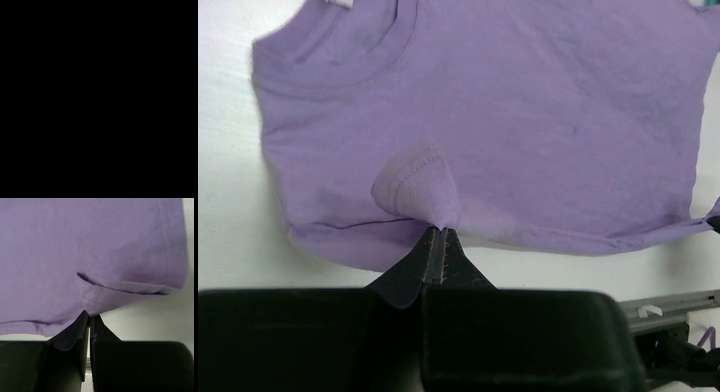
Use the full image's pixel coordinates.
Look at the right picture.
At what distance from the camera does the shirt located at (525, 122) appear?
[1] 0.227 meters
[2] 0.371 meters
2
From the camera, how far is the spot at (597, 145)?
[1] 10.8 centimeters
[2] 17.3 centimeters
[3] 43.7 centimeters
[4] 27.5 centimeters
3
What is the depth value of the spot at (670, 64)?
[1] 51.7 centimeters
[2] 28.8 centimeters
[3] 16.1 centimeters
1
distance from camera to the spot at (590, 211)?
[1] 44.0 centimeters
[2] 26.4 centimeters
1
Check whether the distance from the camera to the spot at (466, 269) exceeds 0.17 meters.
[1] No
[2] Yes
1
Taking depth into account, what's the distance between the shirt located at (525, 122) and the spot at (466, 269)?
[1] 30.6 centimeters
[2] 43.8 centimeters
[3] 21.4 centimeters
1
